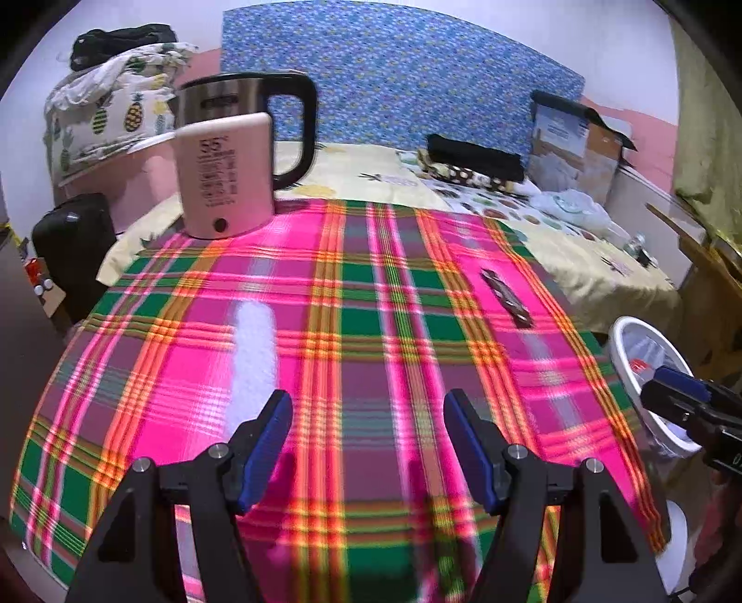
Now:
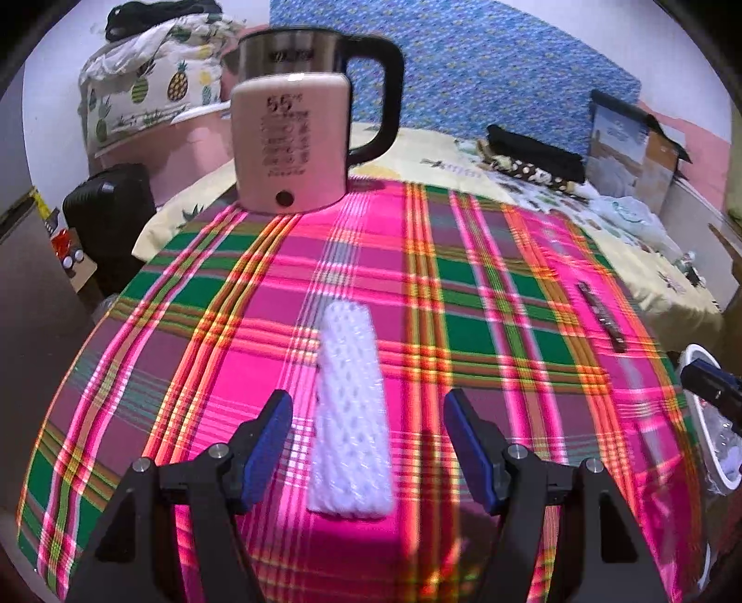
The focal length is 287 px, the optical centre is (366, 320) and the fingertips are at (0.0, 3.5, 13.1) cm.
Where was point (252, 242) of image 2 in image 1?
[192, 263]
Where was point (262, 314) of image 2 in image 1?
[199, 318]
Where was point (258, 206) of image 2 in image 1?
[199, 233]
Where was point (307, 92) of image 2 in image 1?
[233, 133]
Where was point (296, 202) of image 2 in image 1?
[230, 227]
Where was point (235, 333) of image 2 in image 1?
[179, 333]
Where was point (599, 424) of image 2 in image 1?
[491, 390]
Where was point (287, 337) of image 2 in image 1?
[217, 333]
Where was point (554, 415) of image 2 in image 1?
[437, 383]
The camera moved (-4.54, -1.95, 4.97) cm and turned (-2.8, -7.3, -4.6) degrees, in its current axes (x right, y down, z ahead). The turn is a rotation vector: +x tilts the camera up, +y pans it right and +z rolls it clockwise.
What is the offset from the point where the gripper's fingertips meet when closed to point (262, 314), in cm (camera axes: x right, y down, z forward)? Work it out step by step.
Same point in image 1: (199, 318)
Lens distortion: too large to triangulate
Depth by eye ≈ 18.6 cm
Right of the camera ≈ -7.1 cm
Down from the camera ≈ -0.4 cm
From the fingertips = (right, down, depth) - fingertips = (-7.1, -0.4, 18.6) - (0.0, 3.5, 13.1) = (-7.1, -3.9, 5.5) cm
Would closing now pinch that exact spot? no
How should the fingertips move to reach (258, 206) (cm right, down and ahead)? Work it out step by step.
Same point in image 1: (199, 233)
Lens distortion: too large to triangulate
Depth by eye ≈ 28.6 cm
Right of the camera ≈ -12.1 cm
Down from the camera ≈ -12.7 cm
From the fingertips = (right, down, depth) - fingertips = (-12.1, -12.7, 28.6) - (0.0, 3.5, 13.1) = (-12.1, -16.2, 15.5) cm
Would closing now pinch that exact spot? no
